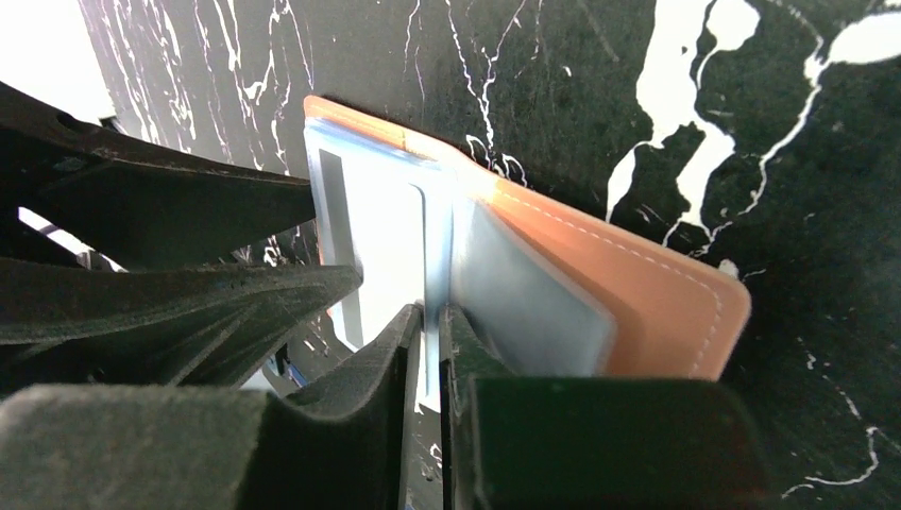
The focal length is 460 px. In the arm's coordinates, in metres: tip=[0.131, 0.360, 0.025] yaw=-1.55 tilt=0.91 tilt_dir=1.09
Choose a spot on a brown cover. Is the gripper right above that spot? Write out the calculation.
Brown cover: pixel (677, 303)
Going straight down, the gripper lands at: (430, 312)
Error right in the image ≈ 0.071 m
Error up in the image ≈ 0.037 m
Image right, in the arm's axes = (cos(yaw), sin(yaw)) = (cos(-1.55), sin(-1.55)) = (0.021, -1.000)
Image up, in the arm's axes = (-sin(yaw), cos(yaw)) = (1.000, 0.021)
Move = error right × image right + error up × image up = 0.071 × (0.021, -1.000) + 0.037 × (1.000, 0.021) = (0.038, -0.070) m
Target = tip + move = (0.131, 0.360) + (0.038, -0.070) = (0.169, 0.290) m
Distance to move = √(0.038² + (-0.070)²) = 0.080 m
Lined up (within 0.02 m)? 0.080 ≥ 0.02, so no
